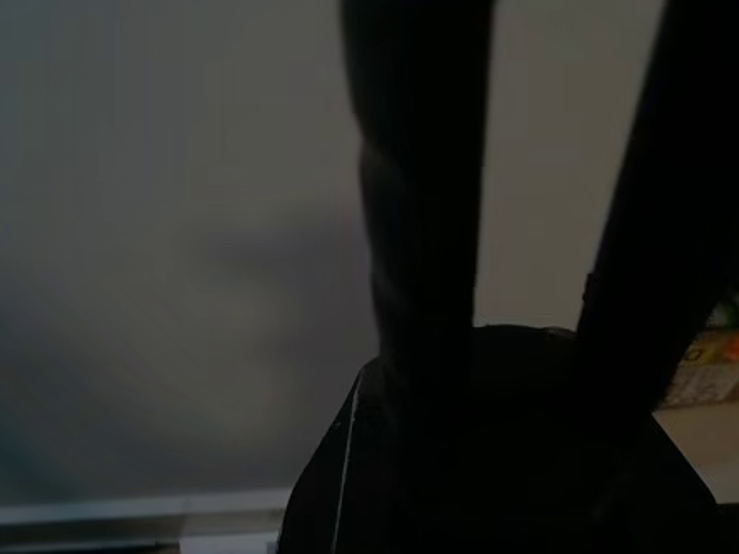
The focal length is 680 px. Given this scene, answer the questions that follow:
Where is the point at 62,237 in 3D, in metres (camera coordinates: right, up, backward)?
(-0.159, 0.021, -0.364)

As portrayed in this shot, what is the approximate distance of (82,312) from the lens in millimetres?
416

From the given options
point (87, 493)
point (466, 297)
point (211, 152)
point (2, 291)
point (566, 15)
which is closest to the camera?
point (466, 297)

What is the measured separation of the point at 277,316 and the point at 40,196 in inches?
5.71

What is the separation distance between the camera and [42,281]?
39.1 cm

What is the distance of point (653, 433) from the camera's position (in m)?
0.076

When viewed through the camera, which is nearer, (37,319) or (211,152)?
(211,152)

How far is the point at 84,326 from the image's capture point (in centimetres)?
42.6

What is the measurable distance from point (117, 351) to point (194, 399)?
0.075 metres

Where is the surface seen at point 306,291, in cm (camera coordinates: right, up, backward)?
(-3.7, -0.8, -39.9)

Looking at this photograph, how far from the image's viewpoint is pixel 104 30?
0.884 ft

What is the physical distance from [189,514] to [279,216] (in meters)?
0.438

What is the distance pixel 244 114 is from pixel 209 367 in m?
0.220

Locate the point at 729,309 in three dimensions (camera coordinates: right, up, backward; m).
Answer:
(0.390, -0.036, -0.709)

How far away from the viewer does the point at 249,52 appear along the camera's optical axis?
0.274 metres

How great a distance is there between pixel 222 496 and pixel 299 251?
37.5cm

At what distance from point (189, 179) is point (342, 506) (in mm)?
283

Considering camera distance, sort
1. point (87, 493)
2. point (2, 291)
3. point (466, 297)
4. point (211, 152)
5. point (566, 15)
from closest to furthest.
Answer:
point (466, 297) < point (566, 15) < point (211, 152) < point (2, 291) < point (87, 493)

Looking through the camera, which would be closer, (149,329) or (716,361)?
(149,329)

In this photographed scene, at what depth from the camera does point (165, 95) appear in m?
0.294

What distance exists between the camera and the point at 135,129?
1.009 ft

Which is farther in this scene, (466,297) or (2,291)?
(2,291)

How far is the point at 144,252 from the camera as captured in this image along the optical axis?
372 millimetres
